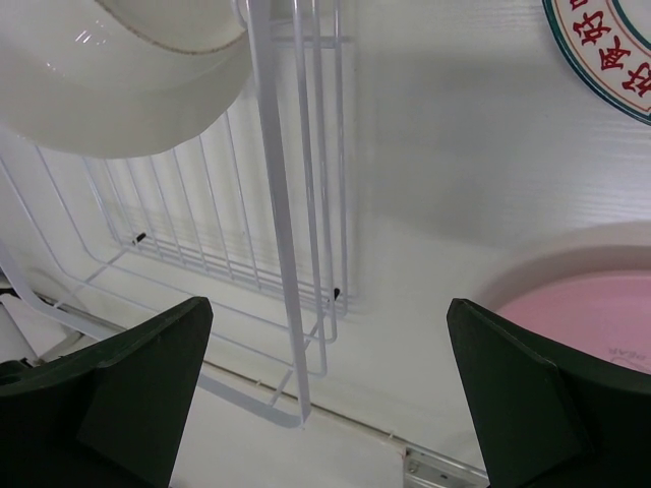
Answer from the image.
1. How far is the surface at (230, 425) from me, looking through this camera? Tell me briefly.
It's about 0.567 meters away.
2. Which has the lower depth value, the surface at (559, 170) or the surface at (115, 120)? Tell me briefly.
The surface at (115, 120) is closer to the camera.
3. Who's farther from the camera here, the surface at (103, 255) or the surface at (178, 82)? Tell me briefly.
The surface at (103, 255) is farther.
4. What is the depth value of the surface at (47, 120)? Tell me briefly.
It's 0.141 meters away.
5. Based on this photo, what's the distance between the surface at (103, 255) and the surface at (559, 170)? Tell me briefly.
They're about 0.489 meters apart.
